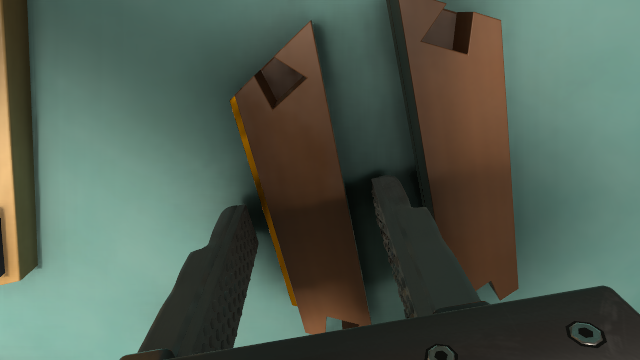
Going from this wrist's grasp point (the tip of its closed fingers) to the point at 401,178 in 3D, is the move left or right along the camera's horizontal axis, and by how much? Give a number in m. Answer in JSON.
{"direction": "right", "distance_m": 0.038}

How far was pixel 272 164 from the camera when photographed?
0.438 ft

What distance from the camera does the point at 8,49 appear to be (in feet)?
0.421

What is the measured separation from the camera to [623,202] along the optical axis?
16.6 centimetres

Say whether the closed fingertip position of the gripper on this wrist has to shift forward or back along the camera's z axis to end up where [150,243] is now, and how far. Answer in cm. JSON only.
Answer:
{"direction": "forward", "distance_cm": 2.1}

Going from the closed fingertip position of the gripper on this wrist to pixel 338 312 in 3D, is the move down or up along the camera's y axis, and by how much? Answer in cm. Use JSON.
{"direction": "down", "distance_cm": 4.5}

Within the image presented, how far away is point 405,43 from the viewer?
118mm

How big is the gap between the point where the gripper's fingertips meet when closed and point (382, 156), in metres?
0.038

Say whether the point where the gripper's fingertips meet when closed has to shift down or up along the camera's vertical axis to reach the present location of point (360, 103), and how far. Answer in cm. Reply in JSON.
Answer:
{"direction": "up", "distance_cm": 4.4}

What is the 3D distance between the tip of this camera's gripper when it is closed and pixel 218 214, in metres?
0.045

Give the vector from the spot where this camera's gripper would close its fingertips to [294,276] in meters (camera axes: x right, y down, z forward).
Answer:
(-0.008, 0.027, 0.002)

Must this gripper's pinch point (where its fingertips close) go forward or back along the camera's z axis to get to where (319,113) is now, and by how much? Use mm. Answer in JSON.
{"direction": "back", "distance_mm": 26}

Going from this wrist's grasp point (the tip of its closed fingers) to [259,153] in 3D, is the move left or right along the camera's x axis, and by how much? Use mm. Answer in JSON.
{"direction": "left", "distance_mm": 19}

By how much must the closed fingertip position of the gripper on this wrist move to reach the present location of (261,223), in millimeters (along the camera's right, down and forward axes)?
(-24, 7, 17)

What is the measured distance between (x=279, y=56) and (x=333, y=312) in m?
0.109

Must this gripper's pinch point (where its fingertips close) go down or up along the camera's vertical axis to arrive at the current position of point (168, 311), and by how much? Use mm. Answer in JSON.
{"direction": "down", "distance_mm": 22}

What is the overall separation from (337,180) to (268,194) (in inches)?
1.04

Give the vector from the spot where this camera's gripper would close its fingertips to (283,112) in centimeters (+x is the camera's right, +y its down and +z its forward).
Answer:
(-0.9, -3.6, -2.6)

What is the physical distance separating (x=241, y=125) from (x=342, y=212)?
51mm

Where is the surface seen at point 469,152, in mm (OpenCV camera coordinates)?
(54, -10, 132)
